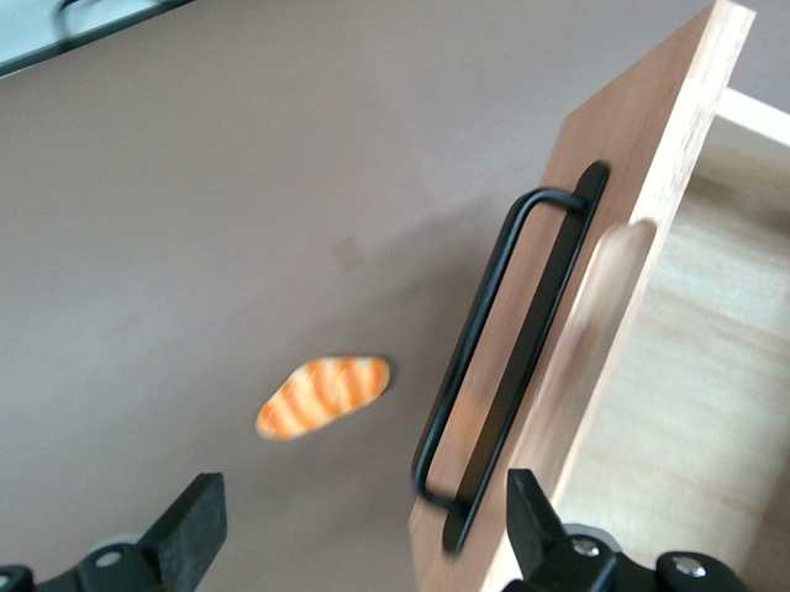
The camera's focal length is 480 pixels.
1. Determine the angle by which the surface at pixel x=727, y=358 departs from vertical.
Roughly 85°
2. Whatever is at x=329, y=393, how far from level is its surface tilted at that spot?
Roughly 10°
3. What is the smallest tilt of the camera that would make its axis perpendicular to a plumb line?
Roughly 84°
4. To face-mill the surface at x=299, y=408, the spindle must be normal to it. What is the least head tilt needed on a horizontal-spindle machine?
Roughly 77°
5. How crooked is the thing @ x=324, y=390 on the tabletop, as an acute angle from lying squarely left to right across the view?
Roughly 25°
